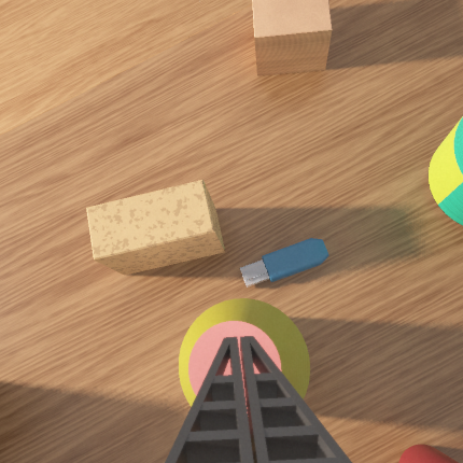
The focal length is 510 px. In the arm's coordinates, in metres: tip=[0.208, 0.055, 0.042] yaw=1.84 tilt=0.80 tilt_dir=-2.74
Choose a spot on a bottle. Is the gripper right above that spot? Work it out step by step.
Bottle: at (251, 314)
Going straight down, the gripper lands at: (241, 343)
Offset right in the image ≈ 0.002 m
Offset up in the image ≈ 0.011 m
Image right, in the arm's axes = (cos(yaw), sin(yaw)) = (cos(1.84), sin(1.84)) = (-0.266, 0.964)
Image up, in the arm's axes = (-sin(yaw), cos(yaw)) = (-0.964, -0.266)
Move = offset right × image right + offset up × image up = 0.002 × (-0.266, 0.964) + 0.011 × (-0.964, -0.266) = (-0.011, -0.001) m
New position = tip + move = (0.208, 0.055) + (-0.011, -0.001) = (0.197, 0.054) m
Length of the move = √((-0.011)² + (-0.001)²) = 0.011 m
Lined up (within 0.02 m)? 0.011 < 0.02, so yes
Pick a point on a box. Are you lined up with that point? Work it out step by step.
Box: at (155, 228)
Going straight down, the gripper lands at: (241, 343)
Offset right in the image ≈ -0.048 m
Offset up in the image ≈ 0.062 m
Image right, in the arm's axes = (cos(yaw), sin(yaw)) = (cos(1.84), sin(1.84)) = (-0.266, 0.964)
Image up, in the arm's axes = (-sin(yaw), cos(yaw)) = (-0.964, -0.266)
Move = offset right × image right + offset up × image up = -0.048 × (-0.266, 0.964) + 0.062 × (-0.964, -0.266) = (-0.047, -0.063) m
New position = tip + move = (0.208, 0.055) + (-0.047, -0.063) = (0.161, -0.008) m
Length of the move = √((-0.047)² + (-0.063)²) = 0.079 m
Lined up (within 0.02 m)? 0.079 ≥ 0.02, so no
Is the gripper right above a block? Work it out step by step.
Block: at (291, 20)
Going straight down, the gripper lands at: (241, 343)
Offset right in the image ≈ 0.034 m
Offset up in the image ≈ 0.189 m
Image right, in the arm's axes = (cos(yaw), sin(yaw)) = (cos(1.84), sin(1.84)) = (-0.266, 0.964)
Image up, in the arm's axes = (-sin(yaw), cos(yaw)) = (-0.964, -0.266)
Move = offset right × image right + offset up × image up = 0.034 × (-0.266, 0.964) + 0.189 × (-0.964, -0.266) = (-0.191, -0.017) m
New position = tip + move = (0.208, 0.055) + (-0.191, -0.017) = (0.017, 0.038) m
Length of the move = √((-0.191)² + (-0.017)²) = 0.192 m
Lined up (within 0.02 m)? 0.192 ≥ 0.02, so no
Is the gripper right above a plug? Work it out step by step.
Plug: at (285, 262)
Going straight down, the gripper lands at: (241, 343)
Offset right in the image ≈ 0.020 m
Offset up in the image ≈ 0.049 m
Image right, in the arm's axes = (cos(yaw), sin(yaw)) = (cos(1.84), sin(1.84)) = (-0.266, 0.964)
Image up, in the arm's axes = (-sin(yaw), cos(yaw)) = (-0.964, -0.266)
Move = offset right × image right + offset up × image up = 0.020 × (-0.266, 0.964) + 0.049 × (-0.964, -0.266) = (-0.053, 0.006) m
New position = tip + move = (0.208, 0.055) + (-0.053, 0.006) = (0.155, 0.061) m
Length of the move = √((-0.053)² + 0.006²) = 0.053 m
Lined up (within 0.02 m)? 0.053 ≥ 0.02, so no
